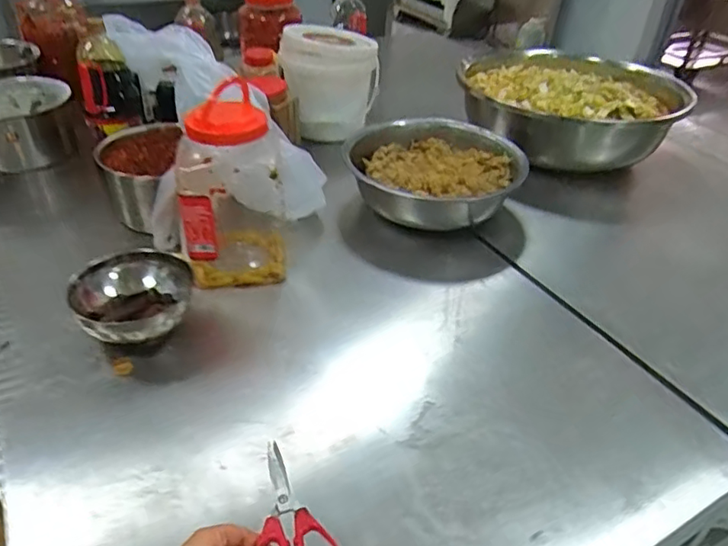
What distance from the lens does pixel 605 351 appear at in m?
0.823

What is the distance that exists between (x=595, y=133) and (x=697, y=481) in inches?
31.55

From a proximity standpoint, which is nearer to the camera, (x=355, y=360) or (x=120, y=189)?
(x=355, y=360)

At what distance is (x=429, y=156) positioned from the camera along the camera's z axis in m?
1.212

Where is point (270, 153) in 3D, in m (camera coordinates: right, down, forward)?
(-0.138, -0.176, 0.841)

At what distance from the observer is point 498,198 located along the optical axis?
3.413 ft

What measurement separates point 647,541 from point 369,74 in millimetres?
1078

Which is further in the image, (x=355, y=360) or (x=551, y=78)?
(x=551, y=78)

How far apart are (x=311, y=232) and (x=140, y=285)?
1.053 ft

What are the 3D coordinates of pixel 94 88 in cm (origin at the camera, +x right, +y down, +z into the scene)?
(-54.2, -37.1, 114.4)

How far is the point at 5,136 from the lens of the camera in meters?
1.126

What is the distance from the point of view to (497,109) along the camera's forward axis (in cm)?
133.5

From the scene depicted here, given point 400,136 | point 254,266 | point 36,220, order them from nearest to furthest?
1. point 254,266
2. point 400,136
3. point 36,220

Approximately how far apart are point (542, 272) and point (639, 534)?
573 mm

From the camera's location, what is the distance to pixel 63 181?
1.272 metres

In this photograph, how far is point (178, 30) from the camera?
109.2 cm

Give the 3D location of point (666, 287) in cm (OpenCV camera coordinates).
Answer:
(57.4, 2.8, 108.1)

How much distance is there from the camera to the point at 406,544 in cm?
60.2

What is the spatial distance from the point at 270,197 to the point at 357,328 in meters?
0.257

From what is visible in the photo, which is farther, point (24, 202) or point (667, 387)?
point (24, 202)

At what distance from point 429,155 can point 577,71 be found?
0.564m

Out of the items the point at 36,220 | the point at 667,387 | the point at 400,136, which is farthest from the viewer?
the point at 36,220

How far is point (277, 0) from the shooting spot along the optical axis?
1399mm
